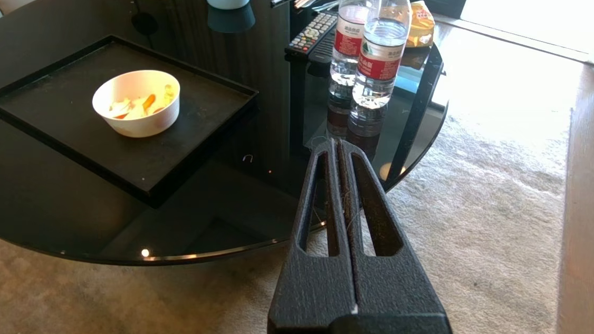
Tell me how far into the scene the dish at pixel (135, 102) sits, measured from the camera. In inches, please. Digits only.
21.6

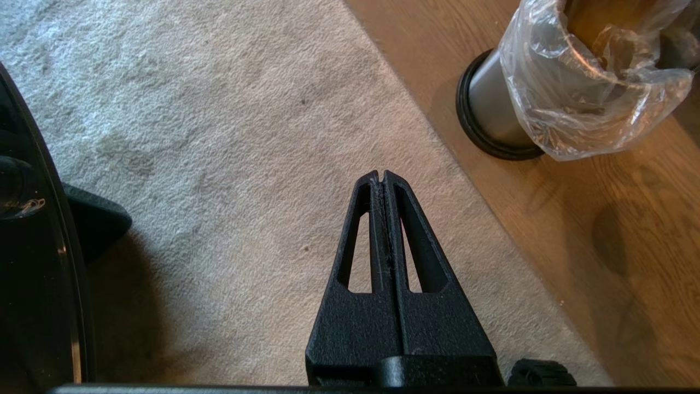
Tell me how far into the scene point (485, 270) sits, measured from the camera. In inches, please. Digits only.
26.8

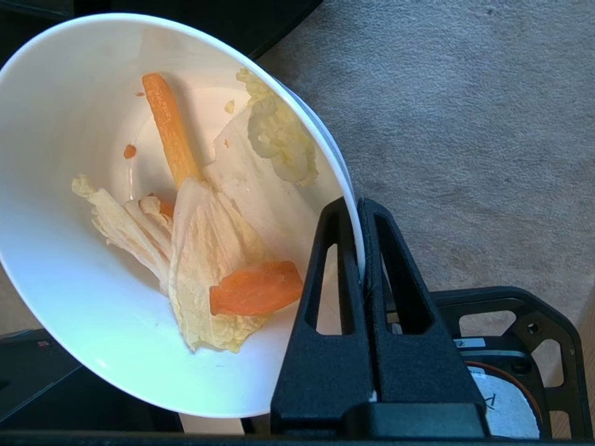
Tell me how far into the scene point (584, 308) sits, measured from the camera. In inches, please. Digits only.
29.3

